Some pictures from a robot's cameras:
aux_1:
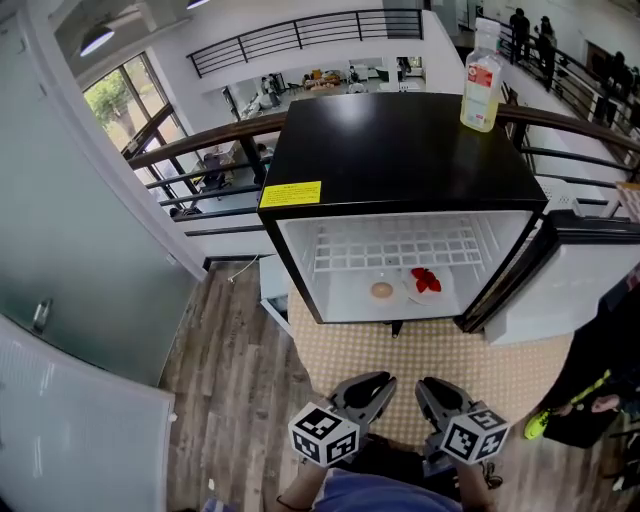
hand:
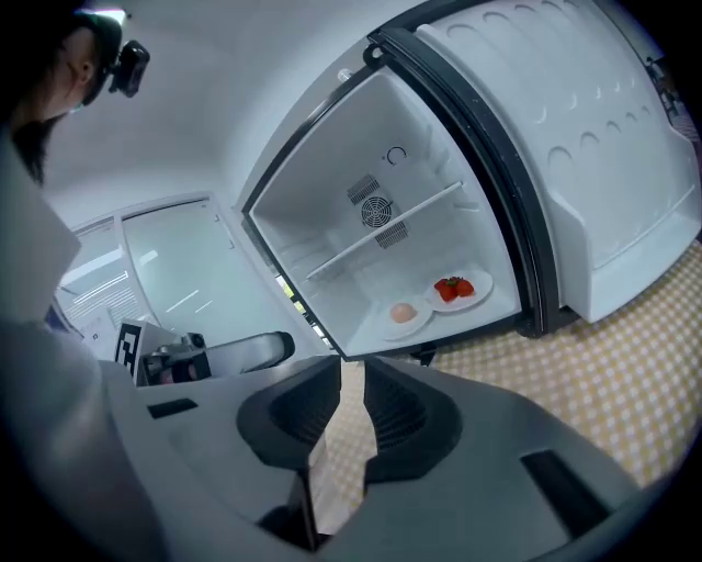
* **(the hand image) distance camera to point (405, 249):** 448 millimetres.
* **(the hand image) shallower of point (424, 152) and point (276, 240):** Point (424, 152).
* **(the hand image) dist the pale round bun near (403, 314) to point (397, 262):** 171 millimetres.
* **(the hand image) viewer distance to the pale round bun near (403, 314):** 360 millimetres.
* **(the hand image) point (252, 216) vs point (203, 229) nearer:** Point (252, 216).
